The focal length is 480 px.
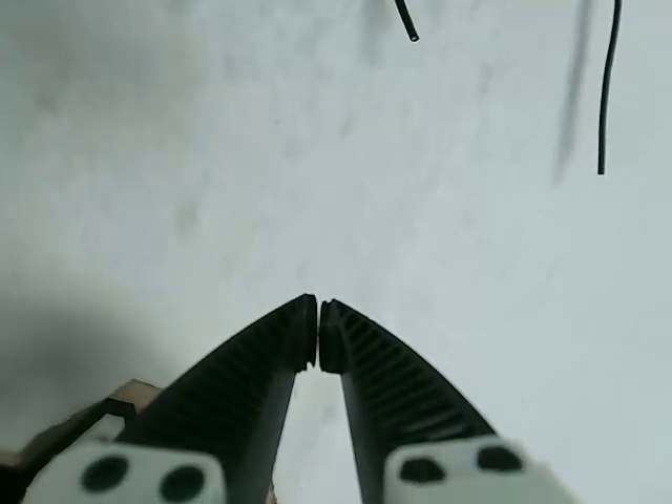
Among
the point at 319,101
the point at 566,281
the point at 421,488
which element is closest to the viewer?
the point at 421,488

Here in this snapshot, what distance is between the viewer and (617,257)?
28.5 centimetres

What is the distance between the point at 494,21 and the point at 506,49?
16 mm

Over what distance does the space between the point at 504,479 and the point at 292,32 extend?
219mm

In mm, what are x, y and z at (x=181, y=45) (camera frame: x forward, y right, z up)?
(227, -71, 95)

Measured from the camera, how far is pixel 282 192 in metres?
0.245

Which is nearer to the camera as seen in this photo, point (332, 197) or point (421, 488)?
point (421, 488)

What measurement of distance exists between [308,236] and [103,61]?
127mm

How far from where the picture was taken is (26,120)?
22.1cm

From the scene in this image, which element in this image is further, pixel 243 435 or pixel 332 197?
pixel 332 197

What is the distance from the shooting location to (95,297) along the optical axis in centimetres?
23.9

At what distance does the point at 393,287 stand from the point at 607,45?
7.06 inches

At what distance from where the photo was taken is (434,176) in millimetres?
258

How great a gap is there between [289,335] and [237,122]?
0.148 m

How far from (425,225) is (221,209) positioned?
11.0 cm

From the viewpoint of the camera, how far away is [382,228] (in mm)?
257

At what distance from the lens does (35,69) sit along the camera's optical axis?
218 millimetres

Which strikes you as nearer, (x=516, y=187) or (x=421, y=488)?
(x=421, y=488)

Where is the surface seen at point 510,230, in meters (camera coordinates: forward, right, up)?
(0.270, 0.102, 0.009)

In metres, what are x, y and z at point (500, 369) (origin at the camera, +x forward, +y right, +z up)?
(0.283, 0.100, -0.073)

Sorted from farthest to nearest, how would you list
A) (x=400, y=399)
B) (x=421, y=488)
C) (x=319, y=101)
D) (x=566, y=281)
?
(x=566, y=281) → (x=319, y=101) → (x=400, y=399) → (x=421, y=488)

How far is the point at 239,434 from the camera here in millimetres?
85

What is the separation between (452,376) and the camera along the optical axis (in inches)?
10.98
